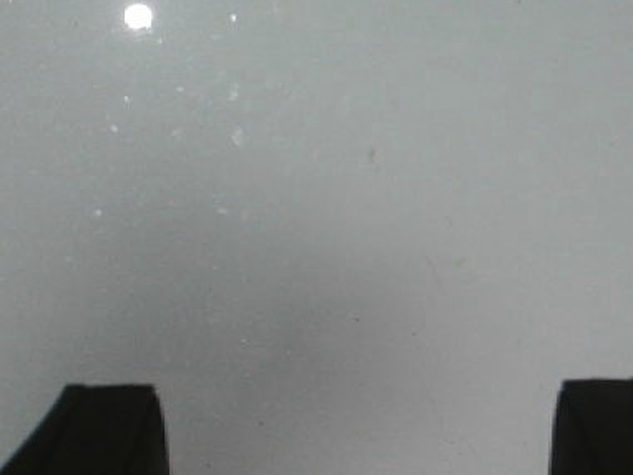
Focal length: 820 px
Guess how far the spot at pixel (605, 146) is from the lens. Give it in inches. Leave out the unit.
14.5

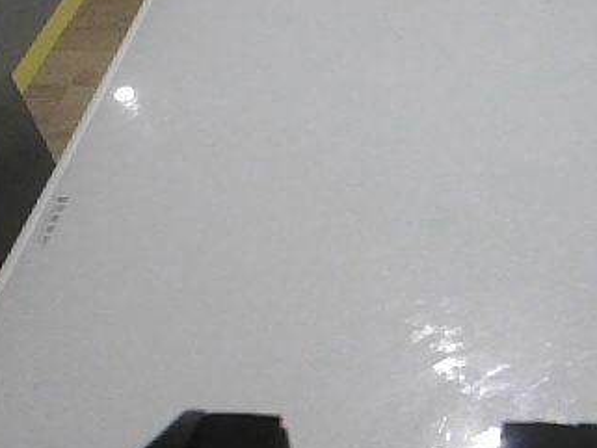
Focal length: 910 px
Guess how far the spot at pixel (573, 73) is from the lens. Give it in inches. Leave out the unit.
24.1

